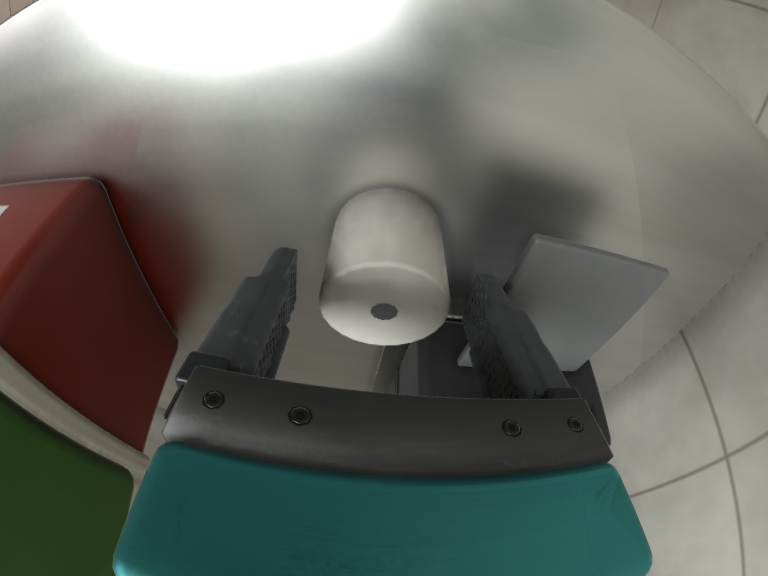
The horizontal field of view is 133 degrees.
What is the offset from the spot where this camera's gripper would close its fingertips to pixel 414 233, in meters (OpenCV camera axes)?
(0.013, -0.023, -0.010)

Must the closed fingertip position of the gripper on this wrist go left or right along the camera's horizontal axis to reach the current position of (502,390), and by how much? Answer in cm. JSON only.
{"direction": "right", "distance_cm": 4.1}

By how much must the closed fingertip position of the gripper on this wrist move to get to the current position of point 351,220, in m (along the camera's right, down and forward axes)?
(-0.016, -0.031, 0.001)

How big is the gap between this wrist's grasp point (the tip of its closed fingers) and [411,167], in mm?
61

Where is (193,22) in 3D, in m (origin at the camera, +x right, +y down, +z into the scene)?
(-0.085, -0.118, 0.096)

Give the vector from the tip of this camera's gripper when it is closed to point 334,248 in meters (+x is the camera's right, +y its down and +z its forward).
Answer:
(-0.023, -0.018, -0.003)

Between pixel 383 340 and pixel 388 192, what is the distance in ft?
0.24

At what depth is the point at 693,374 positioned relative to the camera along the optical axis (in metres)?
0.25

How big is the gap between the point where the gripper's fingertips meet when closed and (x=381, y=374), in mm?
176

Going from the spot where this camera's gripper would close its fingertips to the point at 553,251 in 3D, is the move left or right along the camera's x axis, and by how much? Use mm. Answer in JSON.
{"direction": "right", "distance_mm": 75}

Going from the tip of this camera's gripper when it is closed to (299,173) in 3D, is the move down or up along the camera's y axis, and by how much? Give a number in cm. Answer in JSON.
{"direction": "up", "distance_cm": 5.9}

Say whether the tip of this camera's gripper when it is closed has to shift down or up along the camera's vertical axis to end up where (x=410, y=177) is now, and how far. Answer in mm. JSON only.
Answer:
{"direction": "up", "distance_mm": 55}

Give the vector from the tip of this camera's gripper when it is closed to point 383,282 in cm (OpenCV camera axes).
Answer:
(-0.1, -0.2, -1.9)

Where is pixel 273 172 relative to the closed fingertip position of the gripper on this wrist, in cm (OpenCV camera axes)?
(-5.8, -6.0, 0.6)

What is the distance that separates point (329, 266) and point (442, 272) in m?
0.05

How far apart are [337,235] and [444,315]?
0.06 m

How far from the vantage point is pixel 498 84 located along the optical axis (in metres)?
0.12

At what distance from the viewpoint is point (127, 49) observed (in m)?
0.10

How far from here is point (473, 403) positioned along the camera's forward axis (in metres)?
0.07

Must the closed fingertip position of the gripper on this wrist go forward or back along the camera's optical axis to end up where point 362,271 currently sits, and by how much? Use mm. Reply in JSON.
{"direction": "back", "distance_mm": 23}
